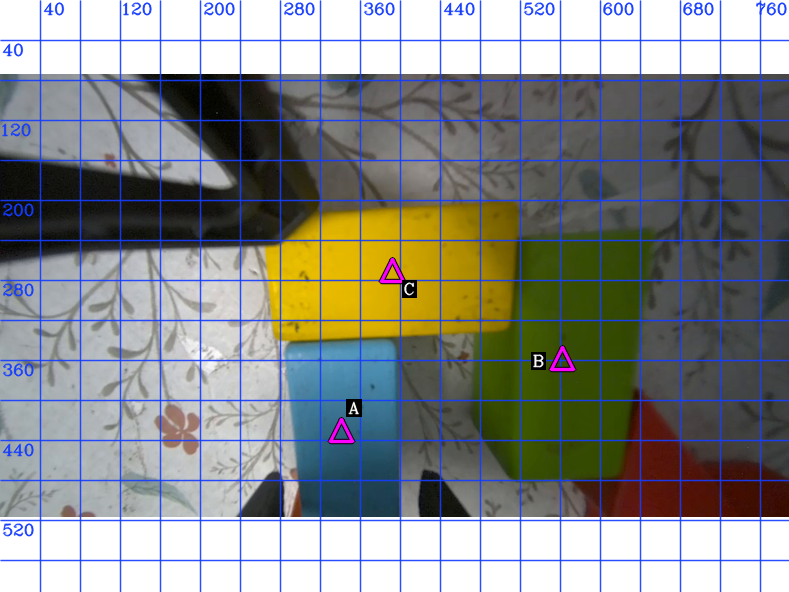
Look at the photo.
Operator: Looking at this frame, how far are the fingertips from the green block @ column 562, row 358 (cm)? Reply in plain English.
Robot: The green block @ column 562, row 358 is located 7.0 cm from the end effector's fingertips.
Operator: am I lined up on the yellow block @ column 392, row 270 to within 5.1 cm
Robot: nope
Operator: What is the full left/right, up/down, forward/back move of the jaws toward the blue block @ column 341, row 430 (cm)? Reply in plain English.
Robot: The TCP reaches the blue block @ column 341, row 430 after a tool-frame translation of 0.4 cm left, 3.1 cm up and 0.6 cm back.
